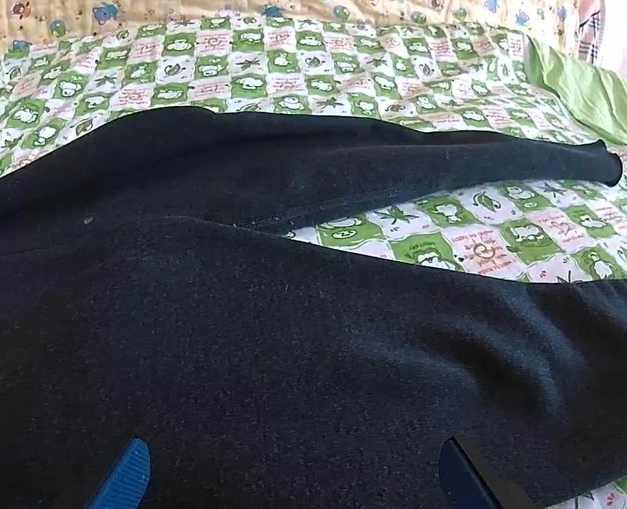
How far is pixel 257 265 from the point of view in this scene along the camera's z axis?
0.656 feet

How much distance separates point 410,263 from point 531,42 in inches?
24.98

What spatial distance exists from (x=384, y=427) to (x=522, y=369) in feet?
0.250

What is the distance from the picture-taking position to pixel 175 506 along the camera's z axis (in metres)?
0.112

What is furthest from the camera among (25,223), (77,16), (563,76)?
(563,76)

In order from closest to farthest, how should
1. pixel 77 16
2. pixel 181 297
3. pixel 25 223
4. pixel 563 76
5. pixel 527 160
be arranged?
pixel 181 297, pixel 25 223, pixel 527 160, pixel 77 16, pixel 563 76

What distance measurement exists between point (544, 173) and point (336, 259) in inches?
9.56

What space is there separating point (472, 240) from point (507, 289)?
0.179ft

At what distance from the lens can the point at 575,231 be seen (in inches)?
10.72

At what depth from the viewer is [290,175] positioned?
0.275 meters

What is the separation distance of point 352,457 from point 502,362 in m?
0.086

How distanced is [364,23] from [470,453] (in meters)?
0.639

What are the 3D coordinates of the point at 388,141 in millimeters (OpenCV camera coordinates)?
(62, -96, 333)

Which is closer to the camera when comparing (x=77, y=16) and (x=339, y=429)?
(x=339, y=429)

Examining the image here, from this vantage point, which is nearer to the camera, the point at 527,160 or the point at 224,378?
the point at 224,378

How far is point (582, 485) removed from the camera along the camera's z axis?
0.128 metres

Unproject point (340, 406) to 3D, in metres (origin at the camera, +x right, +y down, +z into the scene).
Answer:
(0.011, 0.057, 0.149)

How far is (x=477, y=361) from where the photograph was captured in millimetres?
173

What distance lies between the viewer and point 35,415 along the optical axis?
12.8cm

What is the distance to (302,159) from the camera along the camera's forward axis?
28.8cm

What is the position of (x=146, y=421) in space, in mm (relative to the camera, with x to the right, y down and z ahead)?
(-62, 60, 134)

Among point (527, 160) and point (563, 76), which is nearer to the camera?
point (527, 160)

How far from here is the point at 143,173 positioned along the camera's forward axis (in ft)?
0.827
